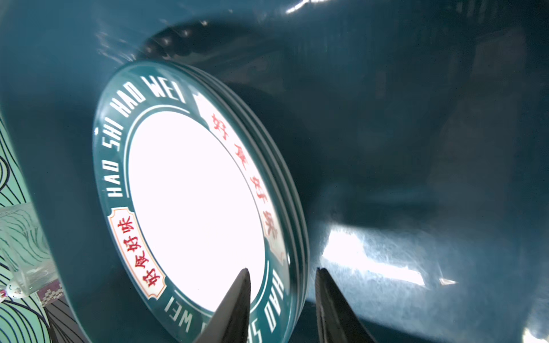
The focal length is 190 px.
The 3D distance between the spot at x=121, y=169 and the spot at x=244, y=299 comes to 0.166m.
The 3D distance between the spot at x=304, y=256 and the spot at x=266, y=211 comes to 0.030m.
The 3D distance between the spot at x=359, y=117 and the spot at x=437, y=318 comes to 0.107m.
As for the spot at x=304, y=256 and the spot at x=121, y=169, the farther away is the spot at x=121, y=169.
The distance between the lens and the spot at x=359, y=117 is 0.098m.
